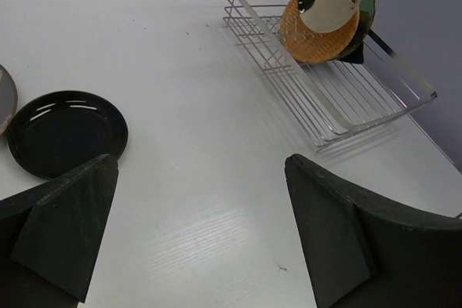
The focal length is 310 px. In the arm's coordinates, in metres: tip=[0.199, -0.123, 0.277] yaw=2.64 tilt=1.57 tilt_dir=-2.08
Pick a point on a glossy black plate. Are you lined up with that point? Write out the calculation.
Glossy black plate: pixel (67, 133)
Spot straight below the gripper: (137, 280)
Error right in the image ≈ -0.125 m
Error up in the image ≈ 0.179 m
Image right, in the arm's axes = (cos(yaw), sin(yaw)) = (cos(2.64), sin(2.64)) = (-0.877, 0.481)
Image up, in the arm's axes = (-sin(yaw), cos(yaw)) = (-0.481, -0.877)
Move = error right · image right + error up · image up = -0.125 · (-0.877, 0.481) + 0.179 · (-0.481, -0.877) = (0.024, -0.217) m
Goal = tip + move = (0.199, -0.123) + (0.024, -0.217) = (0.223, -0.340) m
Length of the move = √(0.024² + (-0.217)²) = 0.218 m
Lined up (within 0.02 m)? 0.218 ≥ 0.02, so no
